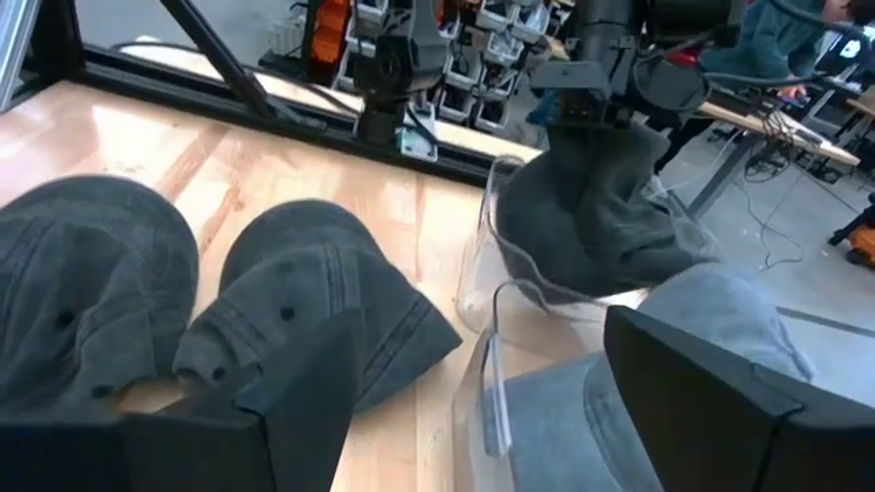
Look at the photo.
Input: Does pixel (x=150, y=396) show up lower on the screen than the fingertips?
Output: Yes.
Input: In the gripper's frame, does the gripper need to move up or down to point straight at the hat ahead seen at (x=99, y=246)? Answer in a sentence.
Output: In the tool frame, pointing straight at the hat ahead seen at (x=99, y=246) requires the gripper to move down.
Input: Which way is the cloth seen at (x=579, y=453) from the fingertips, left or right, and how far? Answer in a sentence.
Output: The sideways correction needed to align the end effector with the cloth seen at (x=579, y=453) is 7.0cm right.
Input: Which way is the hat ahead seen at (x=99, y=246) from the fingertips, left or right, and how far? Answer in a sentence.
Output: The sideways correction needed to align the end effector with the hat ahead seen at (x=99, y=246) is 22.1cm left.
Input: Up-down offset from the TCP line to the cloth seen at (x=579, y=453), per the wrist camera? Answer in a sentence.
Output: The vertical component of the cloth seen at (x=579, y=453)'s offset from the gripper axis, in the wrist image, is 14.5cm down.
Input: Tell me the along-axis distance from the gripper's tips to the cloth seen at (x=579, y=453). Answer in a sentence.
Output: Looking down the gripper's axis, the fingertips are behind the cloth seen at (x=579, y=453) by 10.1cm.
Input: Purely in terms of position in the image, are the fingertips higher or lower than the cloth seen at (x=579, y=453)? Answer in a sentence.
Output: In the image, the fingertips appear higher than the cloth seen at (x=579, y=453).
